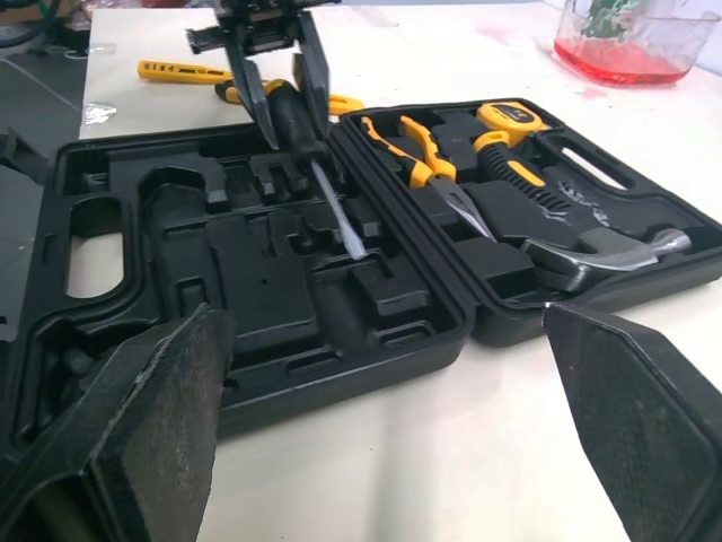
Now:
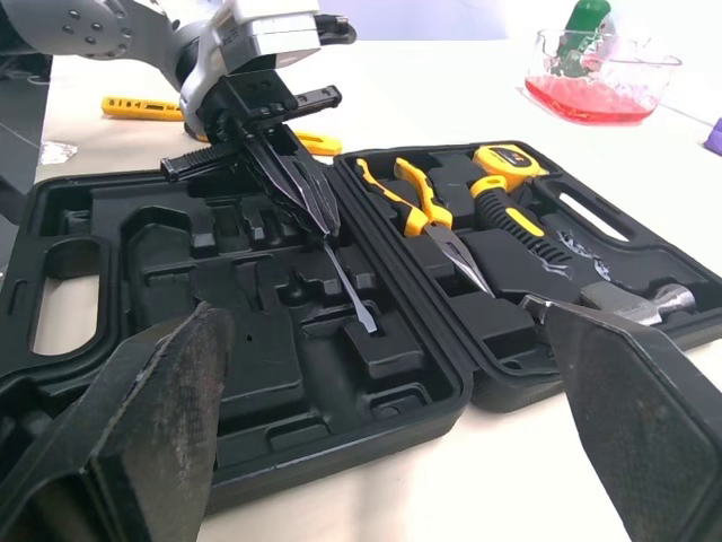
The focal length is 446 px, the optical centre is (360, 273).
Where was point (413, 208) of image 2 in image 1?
[417, 162]
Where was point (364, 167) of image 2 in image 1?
[369, 125]
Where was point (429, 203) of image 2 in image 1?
[433, 158]
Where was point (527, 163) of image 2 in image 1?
[529, 118]
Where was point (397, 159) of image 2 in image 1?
[401, 117]
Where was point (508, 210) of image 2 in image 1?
[510, 163]
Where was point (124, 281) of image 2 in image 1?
[145, 235]
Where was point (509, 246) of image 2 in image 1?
[511, 196]
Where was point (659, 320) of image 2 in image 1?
[655, 261]
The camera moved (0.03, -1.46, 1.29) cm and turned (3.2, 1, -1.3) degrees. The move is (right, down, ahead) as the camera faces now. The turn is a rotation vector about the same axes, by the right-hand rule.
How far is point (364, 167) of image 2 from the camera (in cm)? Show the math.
Match in image 1: (369, 125)
Lens distortion: small
Corrected for the turn = (369, 125) rotated by (-3.2, -1, 1.3) degrees = (364, 152)
Shift in y = 152 − 167 = -15 px
Pixels from centre = 152 − 273 = -121 px
Depth = (focal length × move down − pixels from centre × move ahead) ÷ shift = (446 × (-1.46) − (-121) × 1.29) ÷ (-15) = (-651.16 − (-156.09)) ÷ (-15) = -495.07 ÷ (-15) = 33.0 cm
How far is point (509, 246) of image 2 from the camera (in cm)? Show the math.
Match in image 1: (511, 196)
Lens distortion: small
Corrected for the turn = (511, 196) rotated by (-3.2, -1, 1.3) degrees = (503, 225)
Shift in y = 225 − 246 = -21 px
Pixels from centre = 225 − 273 = -48 px
Depth = (focal length × move down − pixels from centre × move ahead) ÷ shift = (446 × (-1.46) − (-48) × 1.29) ÷ (-21) = (-651.16 − (-61.92)) ÷ (-21) = -589.24 ÷ (-21) = 28.1 cm
